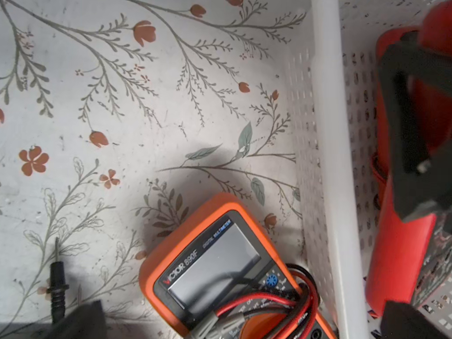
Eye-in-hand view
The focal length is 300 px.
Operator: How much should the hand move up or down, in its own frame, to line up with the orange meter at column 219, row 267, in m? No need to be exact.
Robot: Shift 0.06 m down.
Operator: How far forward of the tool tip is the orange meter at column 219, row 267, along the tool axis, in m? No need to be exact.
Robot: The orange meter at column 219, row 267: 0.08 m.
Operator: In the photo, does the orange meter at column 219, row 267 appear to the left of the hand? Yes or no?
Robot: yes
